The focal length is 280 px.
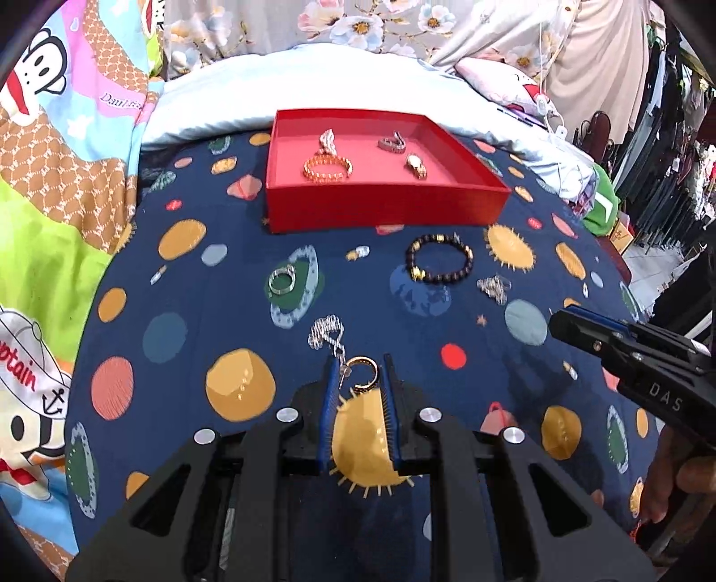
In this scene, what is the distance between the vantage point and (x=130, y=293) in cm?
17.9

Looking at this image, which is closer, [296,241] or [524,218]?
[296,241]

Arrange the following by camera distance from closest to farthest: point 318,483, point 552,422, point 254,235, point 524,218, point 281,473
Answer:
1. point 281,473
2. point 318,483
3. point 552,422
4. point 254,235
5. point 524,218

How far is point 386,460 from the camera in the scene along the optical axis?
13.9 cm

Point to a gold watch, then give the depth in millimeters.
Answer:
(416, 166), 326 millimeters

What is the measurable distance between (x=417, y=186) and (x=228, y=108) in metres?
0.39

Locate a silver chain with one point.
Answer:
(329, 334)

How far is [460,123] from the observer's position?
0.44 metres

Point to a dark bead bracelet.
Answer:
(440, 258)

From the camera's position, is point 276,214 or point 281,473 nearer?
point 281,473

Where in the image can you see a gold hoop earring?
(363,372)

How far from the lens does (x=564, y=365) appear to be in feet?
0.61

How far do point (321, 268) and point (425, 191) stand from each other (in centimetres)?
11.5

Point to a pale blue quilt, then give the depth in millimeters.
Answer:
[313,90], 455 millimeters

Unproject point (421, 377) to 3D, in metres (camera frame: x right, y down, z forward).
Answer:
(0.042, 0.058, 0.174)

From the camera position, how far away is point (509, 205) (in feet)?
1.06

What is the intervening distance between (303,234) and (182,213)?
0.14 meters

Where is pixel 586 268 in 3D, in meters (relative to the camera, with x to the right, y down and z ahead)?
(0.307, -0.030, 0.275)

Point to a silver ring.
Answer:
(282, 280)

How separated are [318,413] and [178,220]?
26.6 centimetres

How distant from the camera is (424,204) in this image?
24.1cm

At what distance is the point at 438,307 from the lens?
210mm

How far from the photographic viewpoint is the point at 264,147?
347 millimetres
